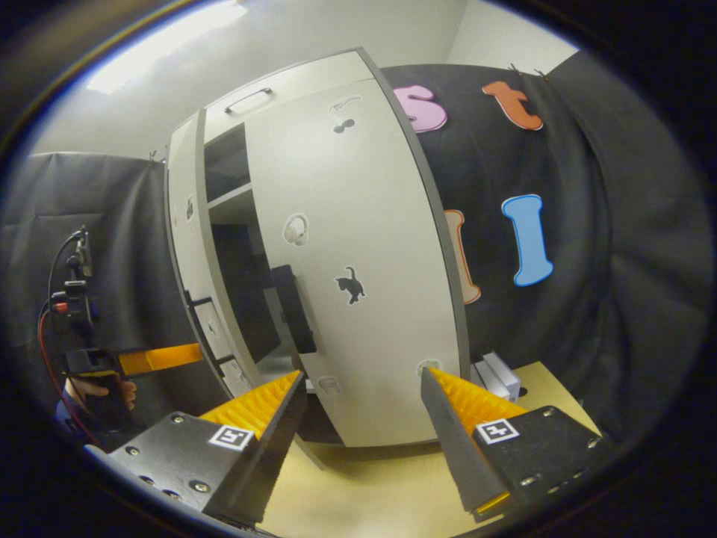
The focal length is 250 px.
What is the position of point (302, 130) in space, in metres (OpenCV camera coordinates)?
(-0.096, -0.269, 0.342)

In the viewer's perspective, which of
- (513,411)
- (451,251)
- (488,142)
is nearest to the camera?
(513,411)

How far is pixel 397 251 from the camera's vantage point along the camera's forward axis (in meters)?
0.336

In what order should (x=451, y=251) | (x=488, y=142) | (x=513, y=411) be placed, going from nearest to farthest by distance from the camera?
1. (x=513, y=411)
2. (x=451, y=251)
3. (x=488, y=142)

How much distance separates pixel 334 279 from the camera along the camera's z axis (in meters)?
0.358

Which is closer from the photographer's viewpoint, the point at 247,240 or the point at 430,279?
the point at 430,279

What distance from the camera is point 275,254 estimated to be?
0.373 meters

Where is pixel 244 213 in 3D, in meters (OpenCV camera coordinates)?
(-0.287, -0.161, 0.549)

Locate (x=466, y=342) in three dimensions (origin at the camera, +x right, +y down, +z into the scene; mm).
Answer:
(168, 129, 334)

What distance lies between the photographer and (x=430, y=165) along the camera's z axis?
2.166 feet

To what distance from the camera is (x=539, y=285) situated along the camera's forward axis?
0.654m

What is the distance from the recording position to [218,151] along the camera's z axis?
0.433 metres

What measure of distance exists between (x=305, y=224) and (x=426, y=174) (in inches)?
7.90

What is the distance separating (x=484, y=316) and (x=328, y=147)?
71.8 centimetres

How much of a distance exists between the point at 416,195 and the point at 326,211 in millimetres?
135

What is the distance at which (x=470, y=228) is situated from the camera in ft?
2.213

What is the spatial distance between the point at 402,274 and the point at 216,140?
497 mm

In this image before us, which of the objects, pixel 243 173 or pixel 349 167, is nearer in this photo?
pixel 349 167

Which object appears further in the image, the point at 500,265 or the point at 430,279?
the point at 500,265

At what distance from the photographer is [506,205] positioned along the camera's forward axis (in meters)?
0.636

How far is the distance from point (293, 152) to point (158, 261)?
64.0 centimetres

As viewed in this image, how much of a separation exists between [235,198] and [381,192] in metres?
0.298

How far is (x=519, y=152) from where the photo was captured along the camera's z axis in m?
0.592
